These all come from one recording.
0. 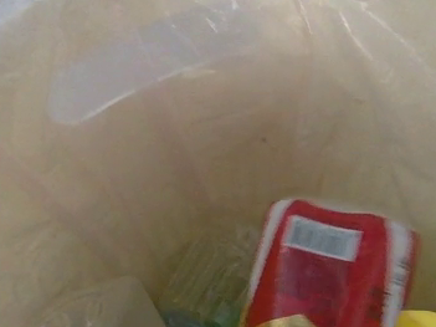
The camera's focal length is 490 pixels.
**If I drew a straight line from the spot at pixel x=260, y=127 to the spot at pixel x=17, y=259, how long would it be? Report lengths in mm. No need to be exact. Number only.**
114

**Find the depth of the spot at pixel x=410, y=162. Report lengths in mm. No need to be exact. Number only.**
223

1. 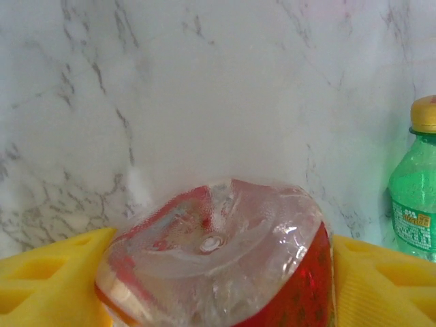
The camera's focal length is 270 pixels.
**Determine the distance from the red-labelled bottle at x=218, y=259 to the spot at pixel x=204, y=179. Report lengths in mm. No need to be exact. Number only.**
47

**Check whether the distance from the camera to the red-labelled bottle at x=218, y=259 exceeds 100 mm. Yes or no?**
No.

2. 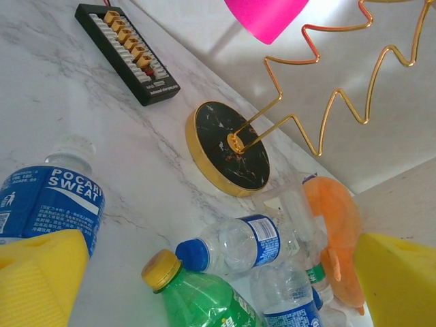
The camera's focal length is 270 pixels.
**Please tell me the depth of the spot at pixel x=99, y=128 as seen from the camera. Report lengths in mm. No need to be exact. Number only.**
276

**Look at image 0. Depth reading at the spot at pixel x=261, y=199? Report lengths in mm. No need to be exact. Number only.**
261

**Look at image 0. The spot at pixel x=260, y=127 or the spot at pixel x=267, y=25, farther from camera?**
spot at pixel x=260, y=127

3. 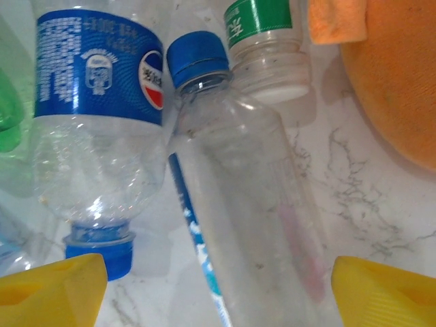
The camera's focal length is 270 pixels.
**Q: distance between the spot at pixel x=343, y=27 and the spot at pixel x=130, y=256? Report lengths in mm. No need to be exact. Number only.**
146

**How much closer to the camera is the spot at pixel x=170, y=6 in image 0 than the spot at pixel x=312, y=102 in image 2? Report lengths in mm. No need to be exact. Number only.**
374

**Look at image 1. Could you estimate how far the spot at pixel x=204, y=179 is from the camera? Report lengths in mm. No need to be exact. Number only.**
110

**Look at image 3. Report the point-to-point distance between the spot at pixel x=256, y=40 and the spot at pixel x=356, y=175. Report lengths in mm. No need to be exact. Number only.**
104

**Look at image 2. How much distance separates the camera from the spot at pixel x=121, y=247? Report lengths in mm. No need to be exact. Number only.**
233

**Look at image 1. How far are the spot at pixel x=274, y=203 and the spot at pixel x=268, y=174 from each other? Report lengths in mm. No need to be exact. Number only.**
49

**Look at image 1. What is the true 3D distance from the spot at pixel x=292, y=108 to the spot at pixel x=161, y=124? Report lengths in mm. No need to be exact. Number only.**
69

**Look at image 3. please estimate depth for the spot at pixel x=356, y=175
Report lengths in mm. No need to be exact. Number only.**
169

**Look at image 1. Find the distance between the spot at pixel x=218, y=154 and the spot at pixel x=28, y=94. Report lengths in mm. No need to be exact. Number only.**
68

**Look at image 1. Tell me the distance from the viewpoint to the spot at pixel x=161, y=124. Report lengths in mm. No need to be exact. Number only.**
98

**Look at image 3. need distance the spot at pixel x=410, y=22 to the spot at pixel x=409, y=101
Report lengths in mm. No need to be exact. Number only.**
35

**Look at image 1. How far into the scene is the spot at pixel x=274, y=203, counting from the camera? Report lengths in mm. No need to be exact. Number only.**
82

